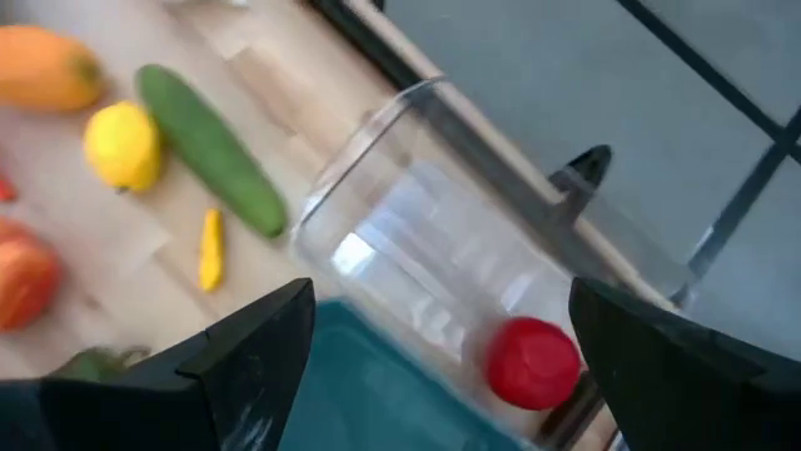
- What would the camera-frame (x right, y down, z forward) coordinates of the yellow squash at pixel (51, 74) be, in centimetres, if you shifted the origin to the gripper's fingertips?
= (-26.5, -12.9, 18.2)
